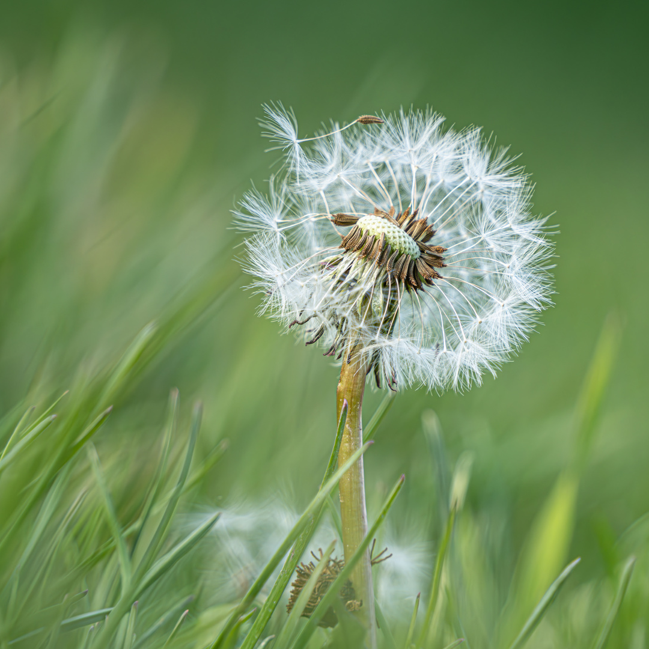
Operator: Range to the blade of grass at 564,487?
a: 19.2 cm
b: 27.3 cm
c: 13.5 cm
d: 38.7 cm
Robot: c
